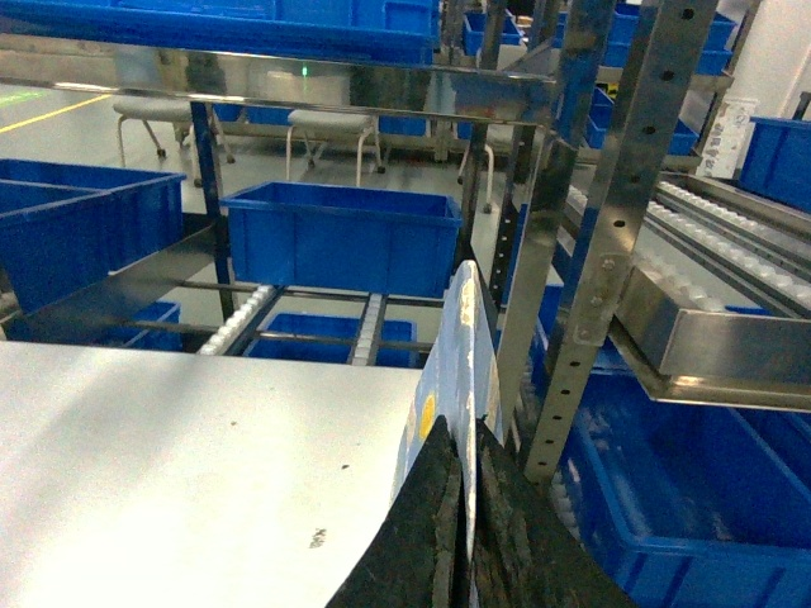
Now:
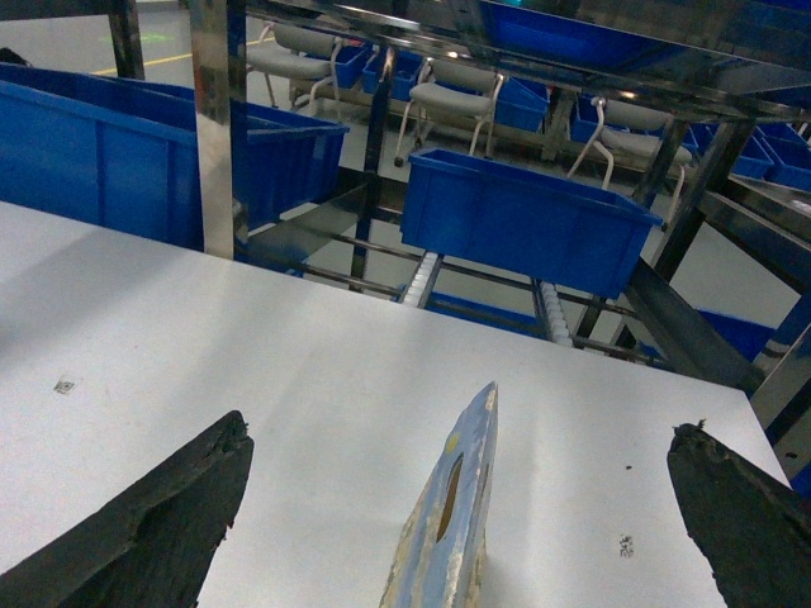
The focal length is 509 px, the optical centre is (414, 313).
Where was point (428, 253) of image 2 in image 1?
[261, 287]
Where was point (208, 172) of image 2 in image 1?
out of view
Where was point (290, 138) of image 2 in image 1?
[96, 203]
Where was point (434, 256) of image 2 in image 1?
[266, 289]
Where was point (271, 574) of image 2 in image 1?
out of view
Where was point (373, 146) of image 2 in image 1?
[213, 188]
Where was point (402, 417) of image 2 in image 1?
[139, 461]
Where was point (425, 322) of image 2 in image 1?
[190, 365]
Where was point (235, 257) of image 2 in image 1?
[9, 337]
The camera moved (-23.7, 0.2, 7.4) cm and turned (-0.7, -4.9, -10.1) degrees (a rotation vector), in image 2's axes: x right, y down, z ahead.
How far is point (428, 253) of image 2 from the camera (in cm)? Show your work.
In image 1: (261, 287)
Lens distortion: small
Without the rotation = (261, 287) rotated by (0.7, 4.9, 10.1) degrees = (314, 259)
Disparity in x = 314 - 428 = -114 px
Pixels from centre = 314 - 414 = -100 px
Depth = (focal length * move right - pixels from centre * move ahead) / disparity = (509 * (-23.7) - (-100) * 7.4) / (-114) = (-12063.3 - (-740)) / (-114) = -11323.3 / (-114) = 99.3 cm
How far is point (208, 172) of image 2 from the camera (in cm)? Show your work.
In image 1: out of view, so can't triangulate
Estimated depth: about 54.9 cm
